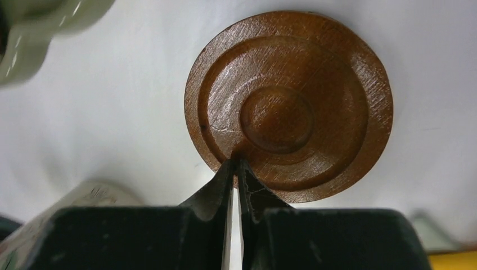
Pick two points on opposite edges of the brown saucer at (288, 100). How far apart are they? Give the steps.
Real size: about 10.7 cm
Opposite edges: (195, 61), (386, 143)
Size in the image = sqrt((386 - 195)^2 + (143 - 61)^2) = 208 px
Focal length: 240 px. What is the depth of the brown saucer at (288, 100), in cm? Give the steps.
Depth = focal length * real size / size in the image = 240 * 10.7 / 208 = 12.3 cm
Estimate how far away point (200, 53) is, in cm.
12.7
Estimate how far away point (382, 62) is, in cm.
11.2
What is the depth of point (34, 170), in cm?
24.3
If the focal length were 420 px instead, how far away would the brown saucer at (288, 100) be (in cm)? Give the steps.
Depth = focal length * real size / size in the image = 420 * 10.7 / 208 = 21.6 cm
